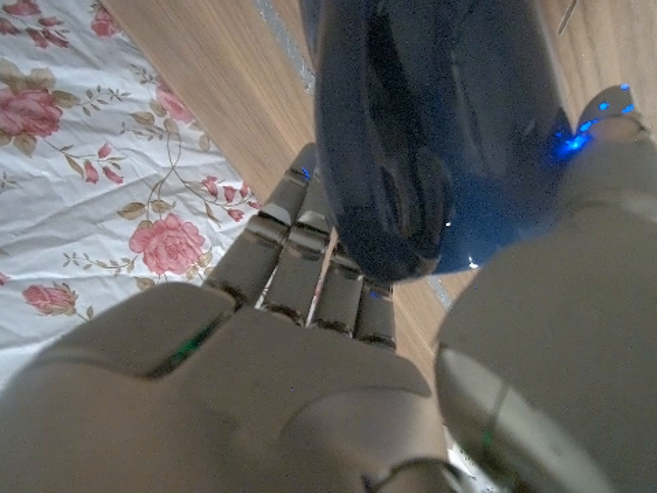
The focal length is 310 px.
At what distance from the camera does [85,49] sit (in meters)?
0.43

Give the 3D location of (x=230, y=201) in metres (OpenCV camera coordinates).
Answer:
(-0.151, -0.064, 0.510)

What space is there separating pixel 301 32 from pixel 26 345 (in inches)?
16.74

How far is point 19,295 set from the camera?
37.9cm

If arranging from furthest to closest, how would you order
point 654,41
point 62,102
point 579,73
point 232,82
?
point 62,102, point 232,82, point 579,73, point 654,41

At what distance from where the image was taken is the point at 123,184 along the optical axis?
44.3cm

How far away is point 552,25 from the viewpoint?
0.510ft

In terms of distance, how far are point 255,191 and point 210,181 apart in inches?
2.58

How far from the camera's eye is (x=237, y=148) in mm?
461

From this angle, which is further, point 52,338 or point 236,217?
point 236,217

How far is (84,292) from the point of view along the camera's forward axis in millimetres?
410

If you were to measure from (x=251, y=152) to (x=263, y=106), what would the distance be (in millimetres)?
93

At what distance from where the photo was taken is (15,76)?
39.4cm

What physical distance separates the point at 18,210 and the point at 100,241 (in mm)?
75

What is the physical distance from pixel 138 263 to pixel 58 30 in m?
0.27

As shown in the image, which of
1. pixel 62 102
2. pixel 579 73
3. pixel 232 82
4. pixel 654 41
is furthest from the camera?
pixel 62 102

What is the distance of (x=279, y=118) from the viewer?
354 millimetres

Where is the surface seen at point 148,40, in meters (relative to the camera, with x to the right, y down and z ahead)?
(-0.219, -0.235, 0.419)

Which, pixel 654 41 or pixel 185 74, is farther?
pixel 185 74

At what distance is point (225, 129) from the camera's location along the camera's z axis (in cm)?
44.6

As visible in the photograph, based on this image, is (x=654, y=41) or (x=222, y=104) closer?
(x=654, y=41)

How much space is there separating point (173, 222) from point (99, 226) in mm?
79

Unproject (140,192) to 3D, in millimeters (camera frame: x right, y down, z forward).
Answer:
(-248, -66, 449)
